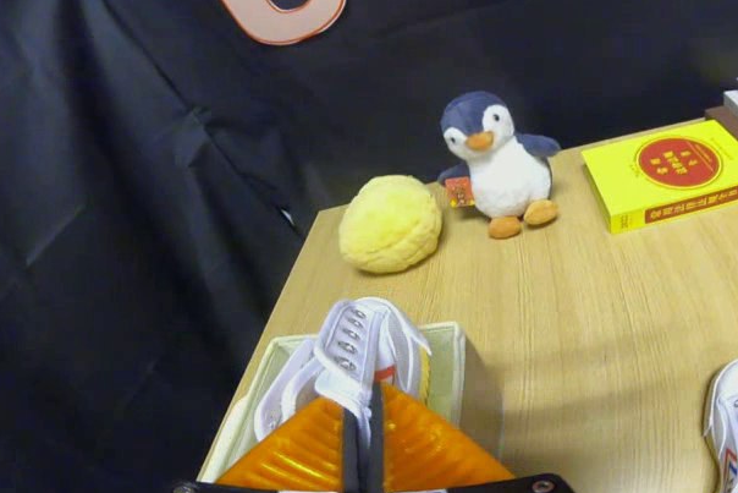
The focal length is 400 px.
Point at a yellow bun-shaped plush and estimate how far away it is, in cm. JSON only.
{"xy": [391, 222], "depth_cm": 54.2}
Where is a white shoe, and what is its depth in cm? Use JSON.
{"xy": [348, 357], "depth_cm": 14.8}
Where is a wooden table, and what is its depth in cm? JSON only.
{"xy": [642, 316], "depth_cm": 34.1}
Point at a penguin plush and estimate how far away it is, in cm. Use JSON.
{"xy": [499, 160], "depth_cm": 51.3}
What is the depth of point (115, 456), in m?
0.57
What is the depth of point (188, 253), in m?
0.92
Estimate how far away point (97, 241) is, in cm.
71.3
